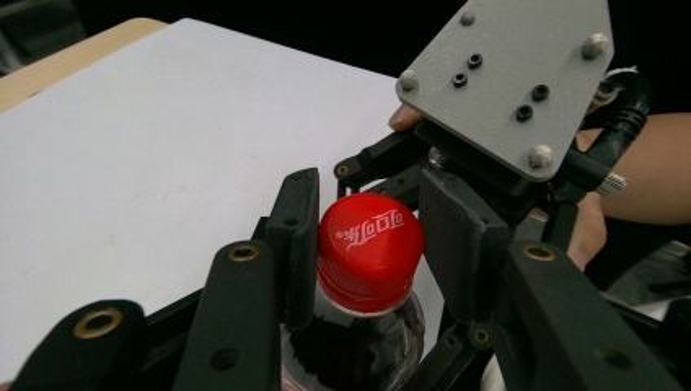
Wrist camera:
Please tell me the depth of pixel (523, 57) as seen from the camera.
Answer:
It's roughly 4.6 inches from the lens.
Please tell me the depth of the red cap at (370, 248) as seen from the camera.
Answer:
It's roughly 3.8 inches from the lens.
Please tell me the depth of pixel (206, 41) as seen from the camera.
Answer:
It's roughly 20.5 inches from the lens.
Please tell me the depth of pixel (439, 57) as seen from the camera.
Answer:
It's roughly 4.9 inches from the lens.
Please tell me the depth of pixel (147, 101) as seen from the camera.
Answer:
It's roughly 16.2 inches from the lens.
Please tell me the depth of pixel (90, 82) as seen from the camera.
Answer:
It's roughly 16.6 inches from the lens.
